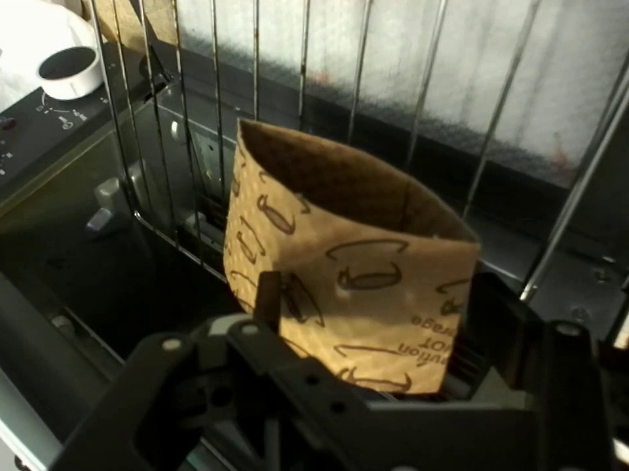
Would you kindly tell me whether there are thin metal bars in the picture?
Yes, there are
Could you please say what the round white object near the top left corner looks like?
A round white knob with a dark face
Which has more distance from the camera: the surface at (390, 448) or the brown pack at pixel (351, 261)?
The brown pack at pixel (351, 261).
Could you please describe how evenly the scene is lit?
Unevenly, with bright and dark areas
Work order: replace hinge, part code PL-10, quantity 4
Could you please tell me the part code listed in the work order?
PL-10
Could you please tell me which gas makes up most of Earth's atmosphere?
Nitrogen
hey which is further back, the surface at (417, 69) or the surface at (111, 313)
The surface at (111, 313).
